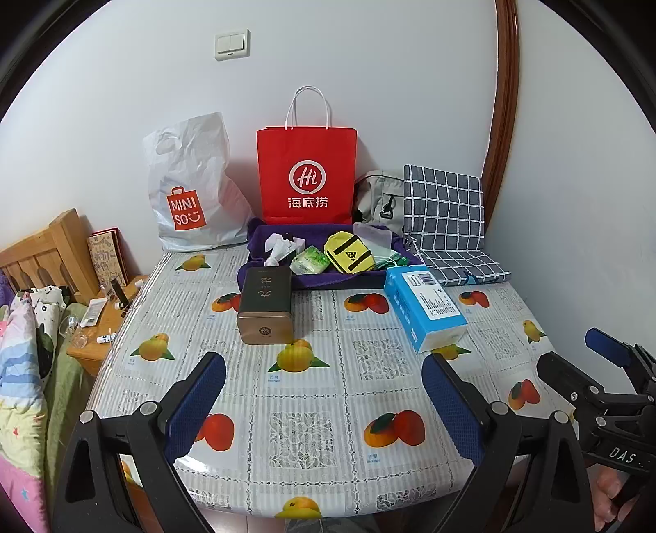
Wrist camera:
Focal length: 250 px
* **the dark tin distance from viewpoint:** 0.361 metres
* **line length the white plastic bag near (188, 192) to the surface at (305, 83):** 0.395 metres
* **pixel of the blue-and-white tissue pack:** (426, 307)
